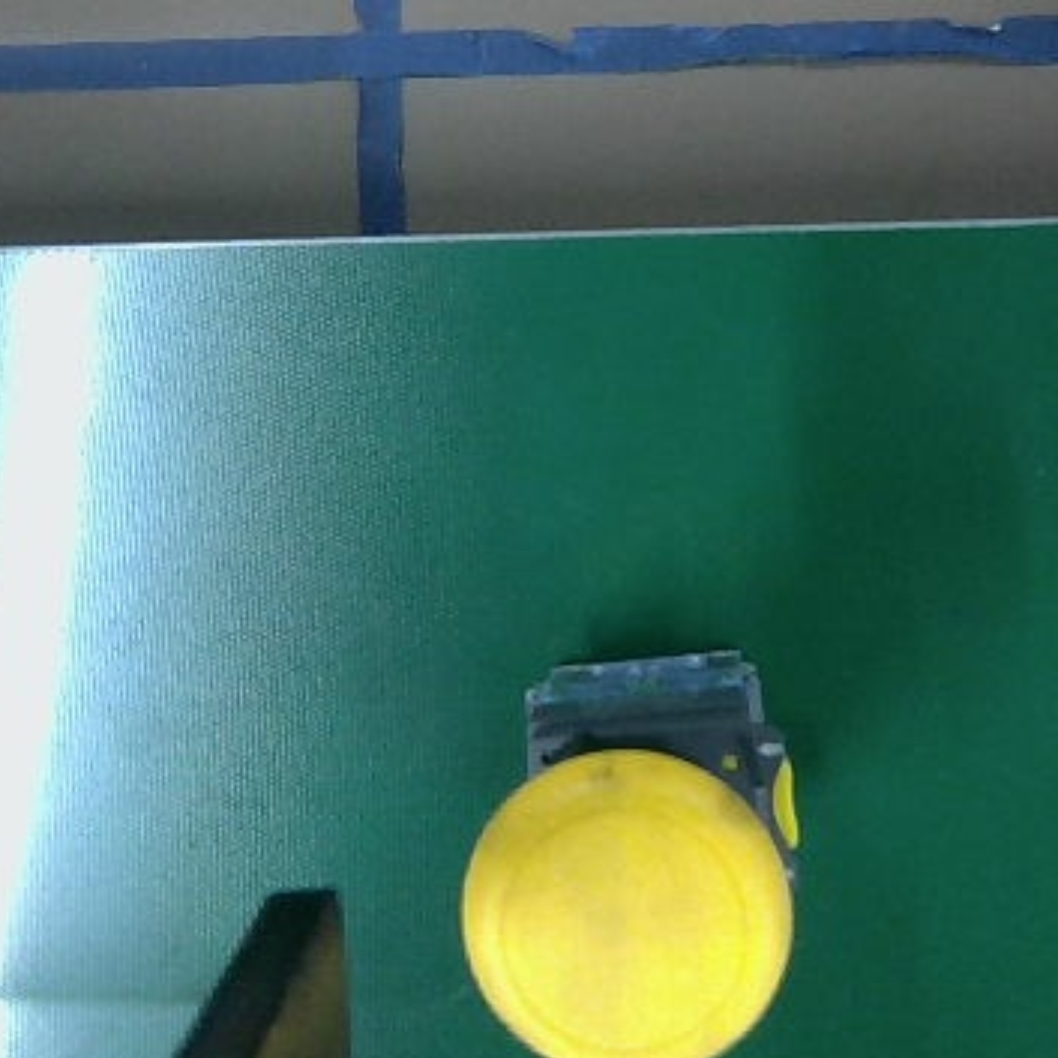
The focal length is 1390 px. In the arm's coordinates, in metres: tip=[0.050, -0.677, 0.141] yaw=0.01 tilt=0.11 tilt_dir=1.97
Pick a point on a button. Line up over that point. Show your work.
Button: at (627, 912)
Where the gripper would land: (756, 878)
Gap right in the image ≈ -0.016 m
Gap up in the image ≈ -0.004 m
Image right, in the arm's axes = (cos(yaw), sin(yaw)) = (cos(0.01), sin(0.01)) = (1.000, 0.010)
Image up, in the arm's axes = (-sin(yaw), cos(yaw)) = (-0.010, 1.000)
Move = gap right · image right + gap up · image up = -0.016 · (1.000, 0.010) + (-0.004) · (-0.010, 1.000) = (-0.016, -0.004) m
Target = tip + move = (0.050, -0.677) + (-0.016, -0.004) = (0.034, -0.681) m
Distance to move = √((-0.016)² + (-0.004)²) = 0.016 m
Already lined up (within 0.02 m)? 0.016 < 0.02, so yes
